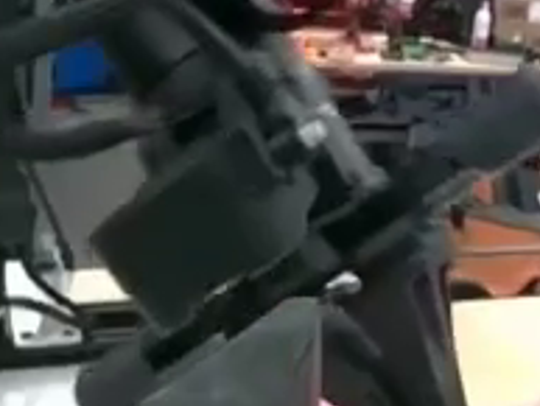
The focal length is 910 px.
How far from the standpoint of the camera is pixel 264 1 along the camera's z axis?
271mm

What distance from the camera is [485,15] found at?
3.586m

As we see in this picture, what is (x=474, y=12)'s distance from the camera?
358.4 cm

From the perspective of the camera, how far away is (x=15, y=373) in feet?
2.250

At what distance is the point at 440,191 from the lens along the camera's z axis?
0.841 ft

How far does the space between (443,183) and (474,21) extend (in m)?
3.479

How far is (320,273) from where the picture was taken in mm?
264

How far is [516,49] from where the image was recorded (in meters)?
3.536

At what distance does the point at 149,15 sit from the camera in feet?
0.890

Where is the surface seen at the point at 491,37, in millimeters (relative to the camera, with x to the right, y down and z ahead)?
(894, -665, 3560)

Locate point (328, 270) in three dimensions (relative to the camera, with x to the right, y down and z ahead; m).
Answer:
(0.018, 0.019, 0.264)

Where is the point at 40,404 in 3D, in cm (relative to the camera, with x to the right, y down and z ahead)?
(-15.6, 13.9, 64.8)

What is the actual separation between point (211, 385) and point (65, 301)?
66.5cm

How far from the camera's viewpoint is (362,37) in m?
3.427
